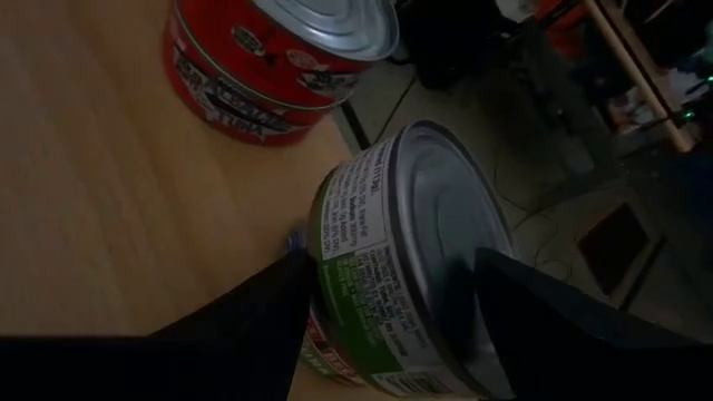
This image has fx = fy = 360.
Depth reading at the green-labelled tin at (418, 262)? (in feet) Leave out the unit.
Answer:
0.3
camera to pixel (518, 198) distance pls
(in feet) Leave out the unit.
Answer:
7.4
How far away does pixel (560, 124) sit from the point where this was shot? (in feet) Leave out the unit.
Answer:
8.4
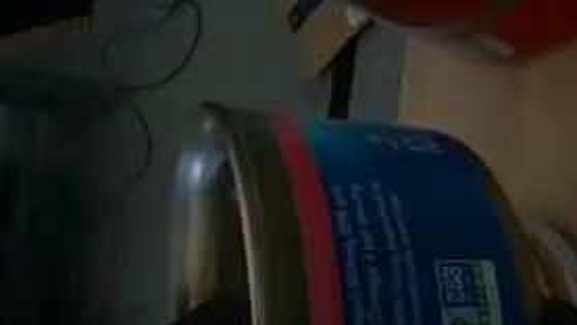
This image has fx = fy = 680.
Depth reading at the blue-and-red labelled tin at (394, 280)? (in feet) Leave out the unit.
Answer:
0.3
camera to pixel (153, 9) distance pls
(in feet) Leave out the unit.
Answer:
8.0
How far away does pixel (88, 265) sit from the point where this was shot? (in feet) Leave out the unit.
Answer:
8.2
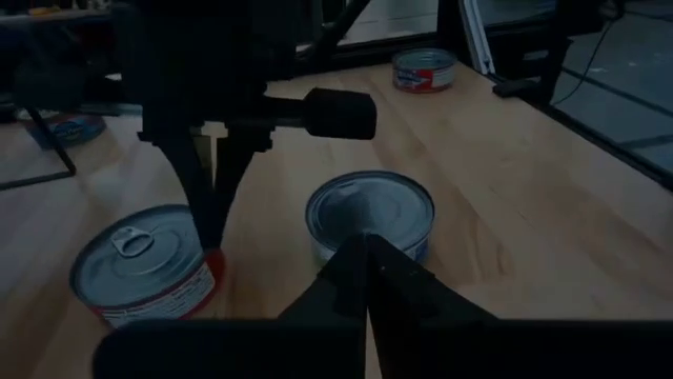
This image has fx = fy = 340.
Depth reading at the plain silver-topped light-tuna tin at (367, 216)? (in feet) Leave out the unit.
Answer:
0.7
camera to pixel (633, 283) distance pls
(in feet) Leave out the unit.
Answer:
0.7
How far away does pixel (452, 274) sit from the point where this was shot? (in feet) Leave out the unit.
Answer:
0.7
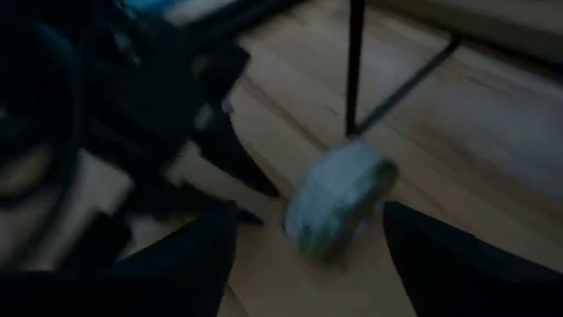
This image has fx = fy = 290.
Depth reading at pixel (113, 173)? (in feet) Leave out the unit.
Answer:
1.0
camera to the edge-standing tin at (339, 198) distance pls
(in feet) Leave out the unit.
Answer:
0.6
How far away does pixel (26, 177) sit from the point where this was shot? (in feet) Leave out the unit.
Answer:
1.0
